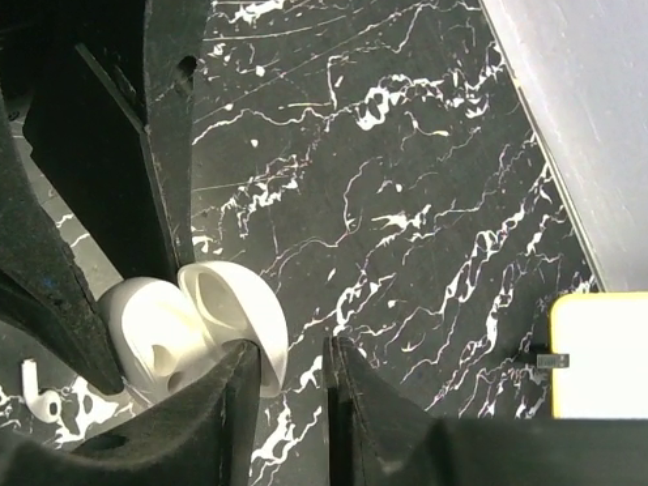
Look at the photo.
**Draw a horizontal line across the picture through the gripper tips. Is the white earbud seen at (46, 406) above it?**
No.

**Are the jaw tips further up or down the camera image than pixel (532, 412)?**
The jaw tips are further up in the camera image.

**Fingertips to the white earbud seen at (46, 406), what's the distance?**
The fingertips are 17.1 centimeters from the white earbud seen at (46, 406).

